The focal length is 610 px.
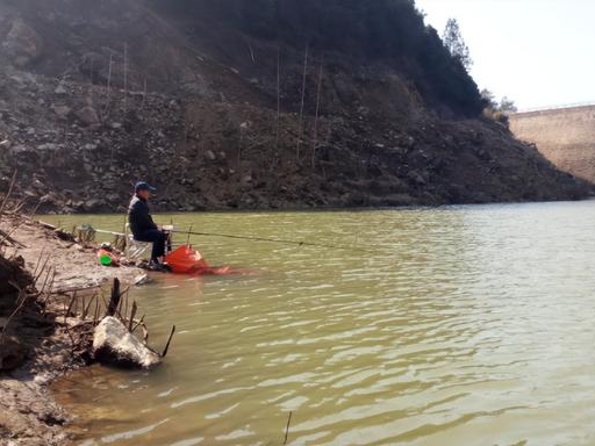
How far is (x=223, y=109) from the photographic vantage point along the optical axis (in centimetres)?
3366

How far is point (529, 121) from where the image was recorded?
72433 millimetres

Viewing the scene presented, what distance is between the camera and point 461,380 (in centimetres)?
506

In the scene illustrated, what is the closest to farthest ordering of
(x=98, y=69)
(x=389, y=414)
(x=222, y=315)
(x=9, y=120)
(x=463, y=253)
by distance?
(x=389, y=414) < (x=222, y=315) < (x=463, y=253) < (x=9, y=120) < (x=98, y=69)

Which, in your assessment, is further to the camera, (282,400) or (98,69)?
(98,69)

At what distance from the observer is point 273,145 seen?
33662mm

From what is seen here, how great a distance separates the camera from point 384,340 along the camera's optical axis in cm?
618

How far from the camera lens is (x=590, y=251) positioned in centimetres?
1327

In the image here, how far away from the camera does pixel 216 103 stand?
111 ft

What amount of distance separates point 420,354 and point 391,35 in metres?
51.4

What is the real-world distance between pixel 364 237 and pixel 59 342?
11.8 metres

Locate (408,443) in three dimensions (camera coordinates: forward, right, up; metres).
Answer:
(3.90, 0.71, -1.41)

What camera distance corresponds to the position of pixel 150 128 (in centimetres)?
3066

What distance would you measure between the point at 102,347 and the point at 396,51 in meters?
52.8

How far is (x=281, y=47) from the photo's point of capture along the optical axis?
44.9 metres

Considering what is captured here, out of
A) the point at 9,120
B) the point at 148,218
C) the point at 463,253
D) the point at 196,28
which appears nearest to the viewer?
the point at 148,218

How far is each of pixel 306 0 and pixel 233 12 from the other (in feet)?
22.1

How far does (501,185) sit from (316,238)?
95.8ft

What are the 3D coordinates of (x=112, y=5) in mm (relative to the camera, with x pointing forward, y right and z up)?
(38383, -11842, 13919)

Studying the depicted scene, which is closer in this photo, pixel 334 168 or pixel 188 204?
pixel 188 204

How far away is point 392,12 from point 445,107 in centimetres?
975

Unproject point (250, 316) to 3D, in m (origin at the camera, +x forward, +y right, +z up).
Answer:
(7.22, -0.56, -1.12)

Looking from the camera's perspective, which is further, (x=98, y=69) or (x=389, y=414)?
(x=98, y=69)
